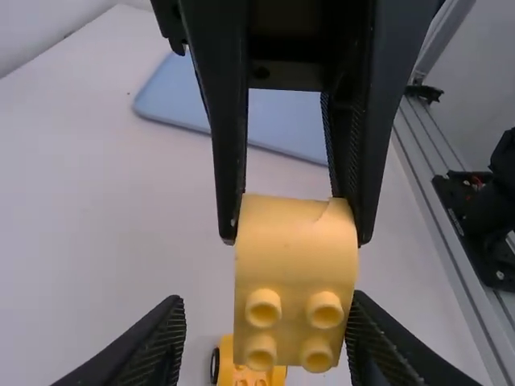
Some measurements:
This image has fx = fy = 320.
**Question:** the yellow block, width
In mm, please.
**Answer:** Approx. 32 millimetres

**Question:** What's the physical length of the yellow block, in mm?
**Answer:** Approx. 50 millimetres

